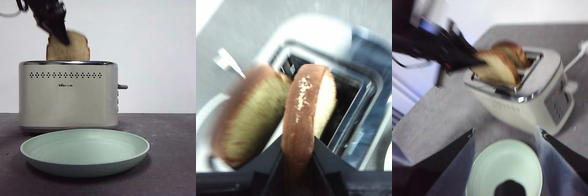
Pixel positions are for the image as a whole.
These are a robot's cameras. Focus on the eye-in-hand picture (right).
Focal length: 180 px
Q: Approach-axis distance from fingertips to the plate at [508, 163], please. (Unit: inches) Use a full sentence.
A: The along-axis distance from the fingertips to the plate at [508, 163] works out to 10.8 inches.
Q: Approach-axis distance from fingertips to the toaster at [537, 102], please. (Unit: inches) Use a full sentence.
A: The along-axis distance from the fingertips to the toaster at [537, 102] works out to 8.6 inches.
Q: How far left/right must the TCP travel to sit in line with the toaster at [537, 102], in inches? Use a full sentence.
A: Centering the tool tip on the toaster at [537, 102] calls for a sideways translation of 2.4 inches to the right.
